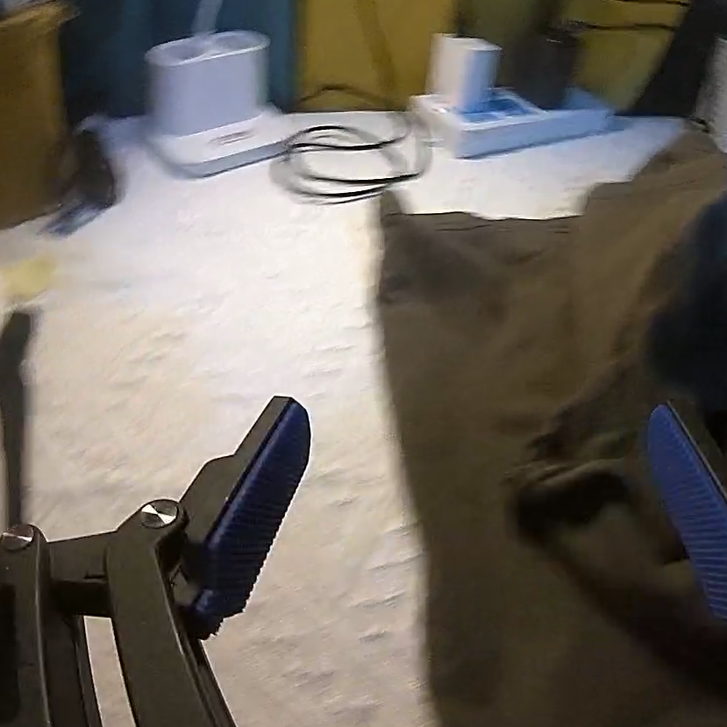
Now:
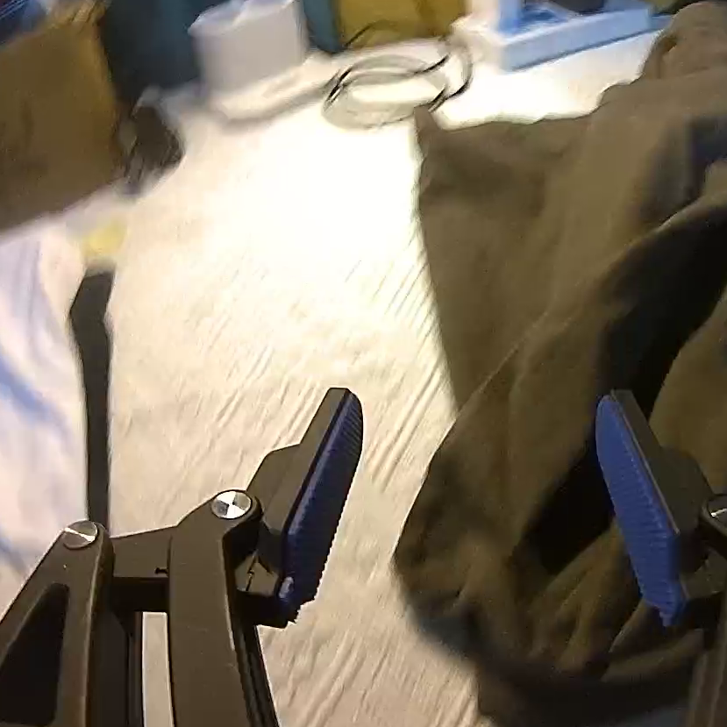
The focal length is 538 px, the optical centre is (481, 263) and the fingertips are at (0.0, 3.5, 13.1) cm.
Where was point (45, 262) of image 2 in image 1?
out of view
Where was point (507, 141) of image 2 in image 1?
[473, 237]
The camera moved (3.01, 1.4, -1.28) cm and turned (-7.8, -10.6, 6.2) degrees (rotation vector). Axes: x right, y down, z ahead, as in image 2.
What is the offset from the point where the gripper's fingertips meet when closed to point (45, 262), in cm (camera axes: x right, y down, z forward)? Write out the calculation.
Match in image 1: out of view, so can't triangulate
Depth by eye ≈ 21.2 cm
Right of the camera ≈ -22.8 cm
Down from the camera ≈ -0.1 cm
From the fingertips = (right, down, depth) - fingertips = (-22.8, -0.1, 21.2) - (0.0, 3.5, 13.1) = (-22.8, -3.6, 8.1) cm
Would the fingertips close on that exact spot? no
